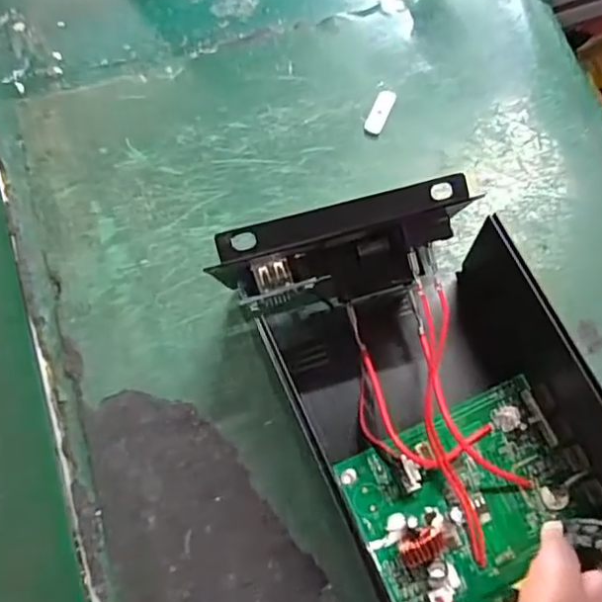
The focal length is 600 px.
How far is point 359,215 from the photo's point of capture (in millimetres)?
200

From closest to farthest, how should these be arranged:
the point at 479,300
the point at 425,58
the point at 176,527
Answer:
1. the point at 176,527
2. the point at 479,300
3. the point at 425,58

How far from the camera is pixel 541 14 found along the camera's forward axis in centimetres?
31.5

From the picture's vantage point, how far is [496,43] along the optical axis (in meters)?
0.312

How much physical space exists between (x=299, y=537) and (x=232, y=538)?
2.7 cm

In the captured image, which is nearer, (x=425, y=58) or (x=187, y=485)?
(x=187, y=485)

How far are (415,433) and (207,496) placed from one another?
92 mm

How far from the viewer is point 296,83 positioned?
31.9 centimetres

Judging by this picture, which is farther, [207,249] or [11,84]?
[11,84]

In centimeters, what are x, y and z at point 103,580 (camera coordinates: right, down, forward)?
(-8.0, 11.4, 25.7)

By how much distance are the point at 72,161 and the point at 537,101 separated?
0.238 metres

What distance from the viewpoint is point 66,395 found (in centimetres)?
28.0

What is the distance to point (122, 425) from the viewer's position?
0.272 metres

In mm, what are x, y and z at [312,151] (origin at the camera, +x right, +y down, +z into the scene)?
(7, -76, 307)

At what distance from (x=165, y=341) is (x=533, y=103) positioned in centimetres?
21.8

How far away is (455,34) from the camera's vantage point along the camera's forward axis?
1.038ft

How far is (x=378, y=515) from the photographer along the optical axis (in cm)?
24.3

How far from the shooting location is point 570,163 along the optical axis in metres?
0.292

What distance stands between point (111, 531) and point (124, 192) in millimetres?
156

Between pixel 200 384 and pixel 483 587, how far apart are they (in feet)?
0.473

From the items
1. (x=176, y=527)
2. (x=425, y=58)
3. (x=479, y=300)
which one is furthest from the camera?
(x=425, y=58)

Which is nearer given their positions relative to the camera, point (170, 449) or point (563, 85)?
point (170, 449)

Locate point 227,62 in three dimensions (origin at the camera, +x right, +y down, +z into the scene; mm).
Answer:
(-38, -127, 326)
